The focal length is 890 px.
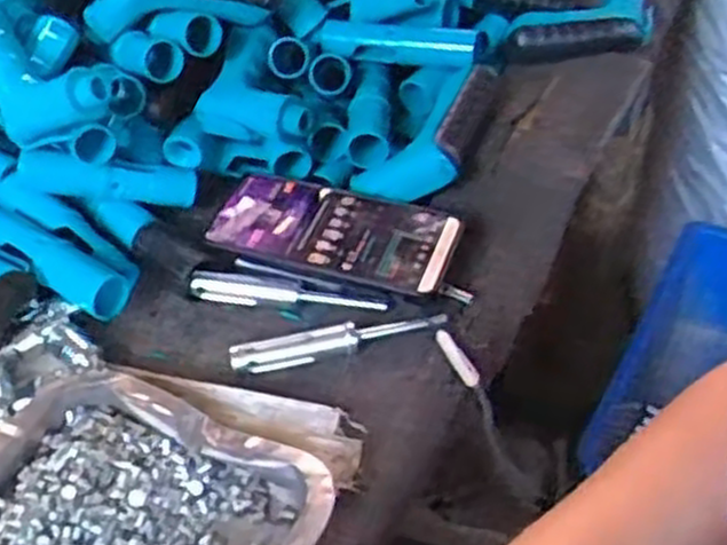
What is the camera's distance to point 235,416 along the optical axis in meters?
0.500

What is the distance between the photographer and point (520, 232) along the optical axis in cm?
61.0

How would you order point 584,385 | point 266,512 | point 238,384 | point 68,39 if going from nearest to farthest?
point 266,512, point 238,384, point 68,39, point 584,385

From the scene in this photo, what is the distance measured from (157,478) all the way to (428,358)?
17.1 cm

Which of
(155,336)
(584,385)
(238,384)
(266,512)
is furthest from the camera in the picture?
(584,385)

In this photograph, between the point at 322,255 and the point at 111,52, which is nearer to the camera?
the point at 322,255

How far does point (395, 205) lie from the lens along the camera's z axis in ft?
2.002

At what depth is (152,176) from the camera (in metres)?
0.641

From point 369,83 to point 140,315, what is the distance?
0.253 metres

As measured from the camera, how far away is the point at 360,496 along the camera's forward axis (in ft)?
1.534

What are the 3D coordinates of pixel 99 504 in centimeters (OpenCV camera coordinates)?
(-13.3, 11.7, 45.3)

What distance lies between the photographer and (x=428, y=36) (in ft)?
2.232

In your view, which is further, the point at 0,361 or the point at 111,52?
the point at 111,52

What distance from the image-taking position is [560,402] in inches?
44.75

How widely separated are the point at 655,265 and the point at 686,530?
781 millimetres

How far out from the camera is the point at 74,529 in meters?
0.446

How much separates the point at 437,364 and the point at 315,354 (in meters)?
0.073

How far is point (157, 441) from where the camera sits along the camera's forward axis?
18.72 inches

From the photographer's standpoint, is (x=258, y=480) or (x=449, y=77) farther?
(x=449, y=77)

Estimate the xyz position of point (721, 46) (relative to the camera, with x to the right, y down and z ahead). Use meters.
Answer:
(0.408, -0.258, 1.023)

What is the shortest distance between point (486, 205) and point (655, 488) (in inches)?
9.42

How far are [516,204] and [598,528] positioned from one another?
253 mm

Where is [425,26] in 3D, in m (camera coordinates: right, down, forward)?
(0.048, -0.192, 0.693)
